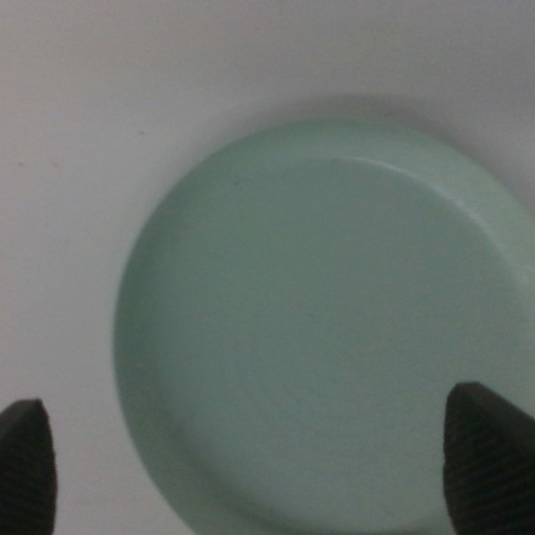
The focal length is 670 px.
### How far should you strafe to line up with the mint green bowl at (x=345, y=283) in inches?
Approximately 1.6 inches to the right.

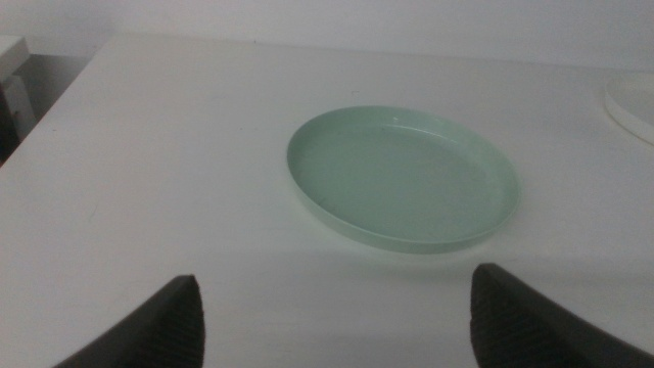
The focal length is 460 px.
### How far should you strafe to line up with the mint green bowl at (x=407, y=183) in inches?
Approximately 2.4 inches to the right.

